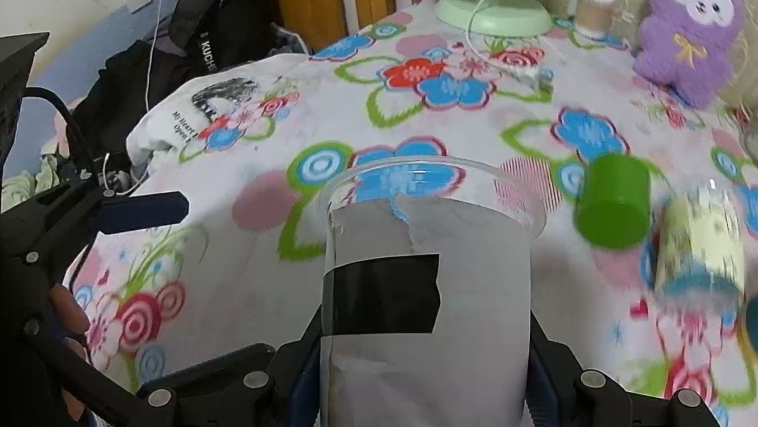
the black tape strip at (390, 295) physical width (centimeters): 1.8
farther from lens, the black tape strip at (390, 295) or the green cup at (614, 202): green cup
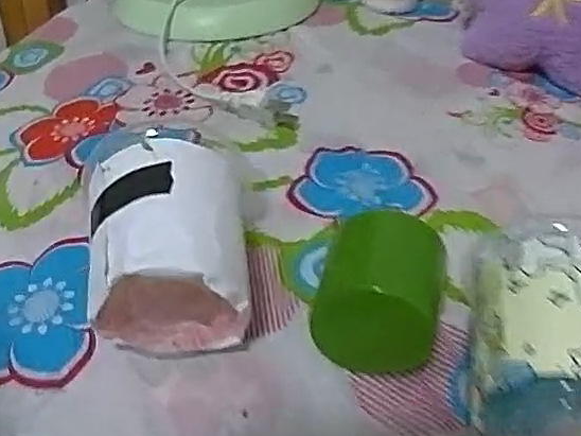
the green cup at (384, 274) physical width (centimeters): 4.5
